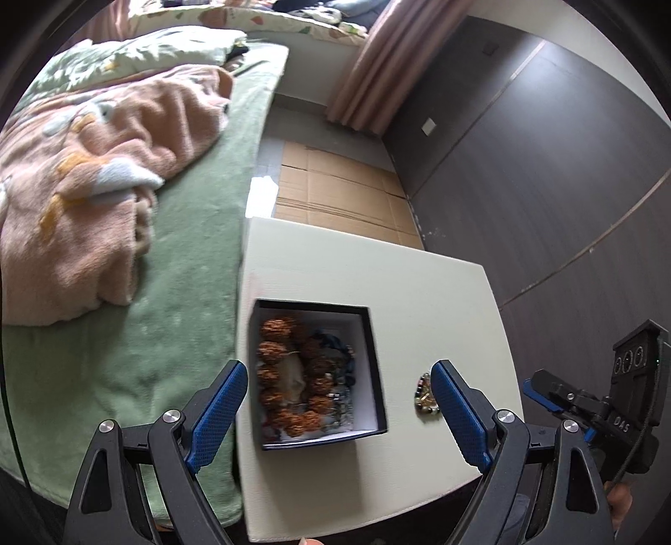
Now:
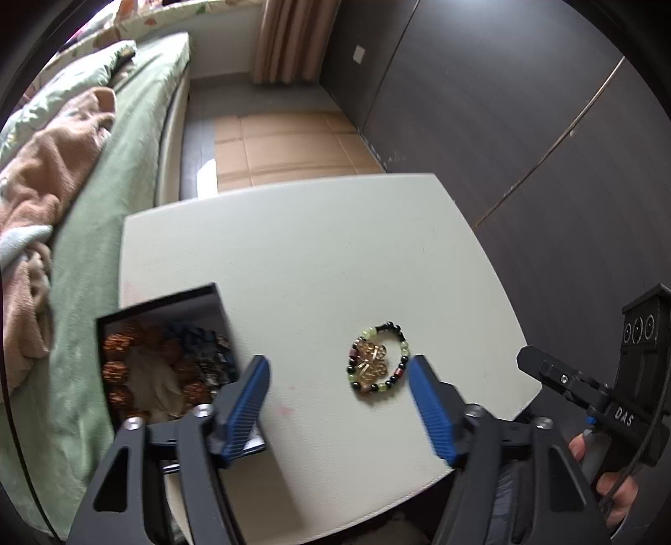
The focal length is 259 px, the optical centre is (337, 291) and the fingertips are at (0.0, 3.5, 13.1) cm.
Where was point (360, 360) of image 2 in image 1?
[424, 389]
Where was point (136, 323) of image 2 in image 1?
[293, 316]
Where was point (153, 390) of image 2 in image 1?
[286, 377]
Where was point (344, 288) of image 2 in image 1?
[420, 336]
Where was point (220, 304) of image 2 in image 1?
[369, 325]
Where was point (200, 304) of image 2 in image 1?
[340, 318]
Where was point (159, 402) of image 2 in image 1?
[291, 387]
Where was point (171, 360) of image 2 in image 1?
[311, 355]
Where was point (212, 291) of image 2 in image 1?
[361, 313]
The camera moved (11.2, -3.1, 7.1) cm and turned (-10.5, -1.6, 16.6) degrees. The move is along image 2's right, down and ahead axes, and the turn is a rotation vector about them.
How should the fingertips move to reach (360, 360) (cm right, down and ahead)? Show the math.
Match in image 1: (424, 389)
Lens distortion: too large to triangulate
Depth ~ 21.8 cm
Right of the camera ~ 2.0 cm
Down from the camera ~ 6.0 cm
Offset = (right, down, depth) - fingertips = (2.0, 6.0, 21.8) - (0.0, 3.5, 13.1) = (2.0, 2.5, 8.7) cm
Would the fingertips close on that exact spot? no
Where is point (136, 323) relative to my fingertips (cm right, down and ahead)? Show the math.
Match in image 1: (293, 316)
Lens distortion: too large to triangulate
Depth ~ 13.9 cm
Right of the camera ~ -14.0 cm
Down from the camera ~ 2.2 cm
Offset = (right, down, depth) - fingertips = (-14.0, 2.2, 13.9) - (0.0, 3.5, 13.1) = (-14.0, -1.3, 0.8) cm
Would the fingertips close on that exact spot? no
